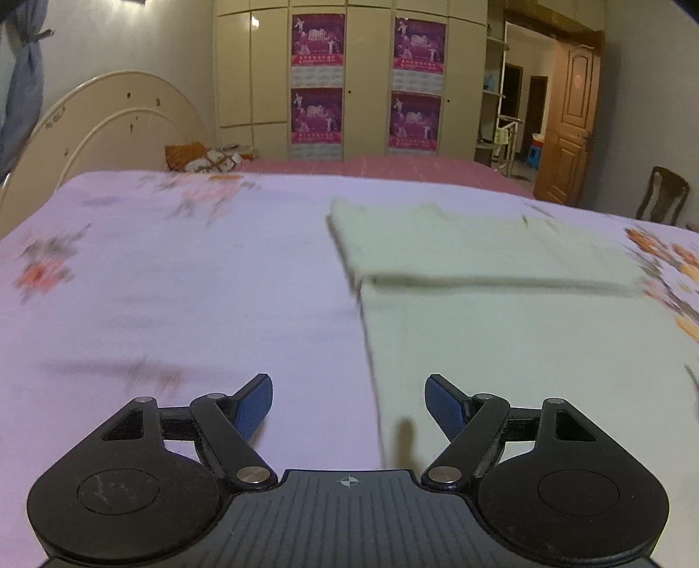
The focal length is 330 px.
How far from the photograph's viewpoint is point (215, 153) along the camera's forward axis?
1.643m

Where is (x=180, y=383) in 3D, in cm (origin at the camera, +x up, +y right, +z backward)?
(-4.4, -9.6, -16.3)

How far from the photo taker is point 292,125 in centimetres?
218.8

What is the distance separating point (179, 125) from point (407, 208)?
1.800 meters

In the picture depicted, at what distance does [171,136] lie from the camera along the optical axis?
142.5 cm

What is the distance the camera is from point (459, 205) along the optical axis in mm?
389

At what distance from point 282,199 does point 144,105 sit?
142.8cm

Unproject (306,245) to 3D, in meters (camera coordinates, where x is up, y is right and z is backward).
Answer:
(0.053, -0.040, -0.286)

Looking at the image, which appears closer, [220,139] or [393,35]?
[393,35]

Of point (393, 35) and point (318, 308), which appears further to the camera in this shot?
point (393, 35)

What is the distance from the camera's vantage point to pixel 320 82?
78.73 inches

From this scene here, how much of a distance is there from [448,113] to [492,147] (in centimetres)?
70.9

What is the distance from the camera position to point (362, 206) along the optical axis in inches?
14.17

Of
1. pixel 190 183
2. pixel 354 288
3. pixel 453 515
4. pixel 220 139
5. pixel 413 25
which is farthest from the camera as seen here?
pixel 220 139

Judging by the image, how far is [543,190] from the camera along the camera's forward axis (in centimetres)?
300.8

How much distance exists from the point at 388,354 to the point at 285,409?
6.6cm

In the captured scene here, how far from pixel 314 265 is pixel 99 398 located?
7.36 inches

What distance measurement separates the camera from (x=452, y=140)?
2320 millimetres

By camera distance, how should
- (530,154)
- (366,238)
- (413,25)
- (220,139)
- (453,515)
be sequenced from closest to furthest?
(453,515) → (366,238) → (413,25) → (220,139) → (530,154)

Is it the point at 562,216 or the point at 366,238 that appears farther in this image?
the point at 562,216

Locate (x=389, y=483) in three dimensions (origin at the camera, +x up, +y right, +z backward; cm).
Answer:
(-3.7, 0.8, -6.0)

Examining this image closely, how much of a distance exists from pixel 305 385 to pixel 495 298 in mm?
155

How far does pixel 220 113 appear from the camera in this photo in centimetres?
205.6
